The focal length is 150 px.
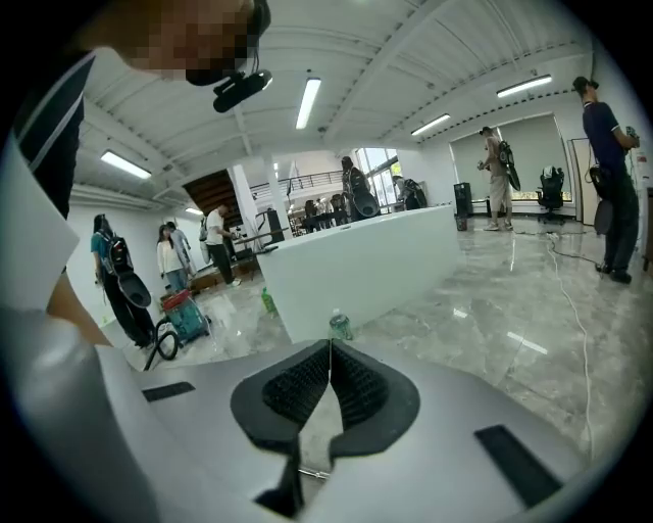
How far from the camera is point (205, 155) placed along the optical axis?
2.530 metres

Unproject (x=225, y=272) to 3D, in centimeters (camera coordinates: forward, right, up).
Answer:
(270.2, -206.3, -18.5)

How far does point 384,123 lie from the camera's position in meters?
2.919

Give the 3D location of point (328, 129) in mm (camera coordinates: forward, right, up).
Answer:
(2869, -59, 3045)

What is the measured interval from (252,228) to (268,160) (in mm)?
1737

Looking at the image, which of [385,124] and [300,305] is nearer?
[300,305]

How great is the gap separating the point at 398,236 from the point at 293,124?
3.365 metres

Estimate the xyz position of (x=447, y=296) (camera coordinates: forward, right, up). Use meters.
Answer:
(0.888, 0.791, -0.230)

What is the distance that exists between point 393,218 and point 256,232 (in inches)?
153.68

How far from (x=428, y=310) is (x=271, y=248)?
949 mm

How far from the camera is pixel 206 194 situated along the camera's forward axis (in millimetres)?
3493

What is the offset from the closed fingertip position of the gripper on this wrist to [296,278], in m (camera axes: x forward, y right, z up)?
(0.590, -0.150, -0.018)

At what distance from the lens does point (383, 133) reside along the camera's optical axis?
343.1 centimetres

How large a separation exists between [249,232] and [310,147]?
267.2cm

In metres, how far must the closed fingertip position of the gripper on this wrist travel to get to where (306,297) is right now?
0.646

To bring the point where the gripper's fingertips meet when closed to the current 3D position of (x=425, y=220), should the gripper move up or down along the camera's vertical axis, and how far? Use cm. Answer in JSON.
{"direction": "up", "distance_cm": 33.0}

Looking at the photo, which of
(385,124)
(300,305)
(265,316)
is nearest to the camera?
(300,305)

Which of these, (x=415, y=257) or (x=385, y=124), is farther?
(x=385, y=124)

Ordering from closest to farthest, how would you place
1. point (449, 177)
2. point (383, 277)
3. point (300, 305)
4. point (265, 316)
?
1. point (300, 305)
2. point (383, 277)
3. point (265, 316)
4. point (449, 177)

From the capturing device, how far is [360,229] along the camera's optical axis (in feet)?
2.466

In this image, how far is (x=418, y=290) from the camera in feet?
3.233

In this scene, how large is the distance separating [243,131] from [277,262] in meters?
3.151

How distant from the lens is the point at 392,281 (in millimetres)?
886

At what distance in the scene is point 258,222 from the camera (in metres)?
3.904

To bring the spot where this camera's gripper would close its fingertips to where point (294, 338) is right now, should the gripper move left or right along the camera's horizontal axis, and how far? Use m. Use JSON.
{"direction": "left", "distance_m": 0.188}

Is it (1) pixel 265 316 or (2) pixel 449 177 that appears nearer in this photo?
(1) pixel 265 316

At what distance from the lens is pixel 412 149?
13.620 ft
